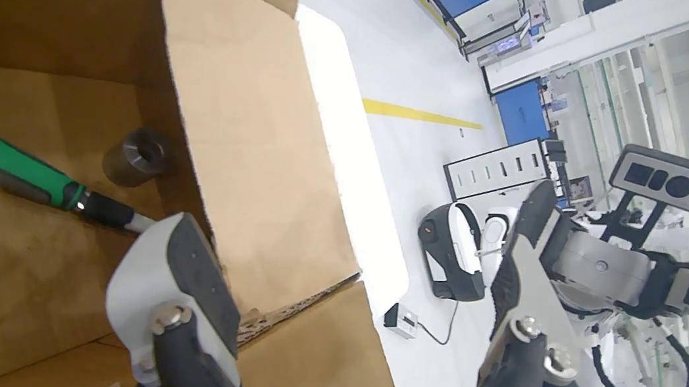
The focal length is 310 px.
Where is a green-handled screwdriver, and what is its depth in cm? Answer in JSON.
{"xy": [11, 180], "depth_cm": 19.9}
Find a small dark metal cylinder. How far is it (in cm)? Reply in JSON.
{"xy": [135, 156], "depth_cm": 24.9}
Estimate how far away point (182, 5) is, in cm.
17.8
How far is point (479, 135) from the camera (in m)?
4.602
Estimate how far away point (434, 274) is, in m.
2.298
